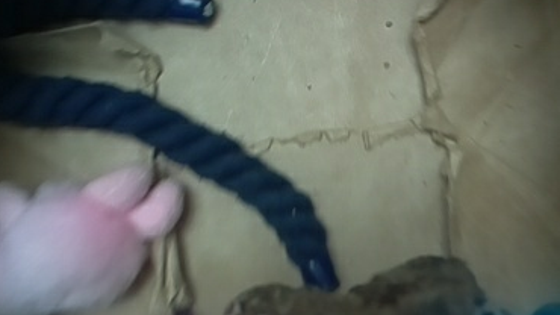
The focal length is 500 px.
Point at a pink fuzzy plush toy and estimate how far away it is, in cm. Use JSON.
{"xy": [59, 241], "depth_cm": 14.9}
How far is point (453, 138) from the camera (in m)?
0.185
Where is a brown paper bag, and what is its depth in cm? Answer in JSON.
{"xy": [536, 112], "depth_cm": 18.4}
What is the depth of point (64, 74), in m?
0.171
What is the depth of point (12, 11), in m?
0.160
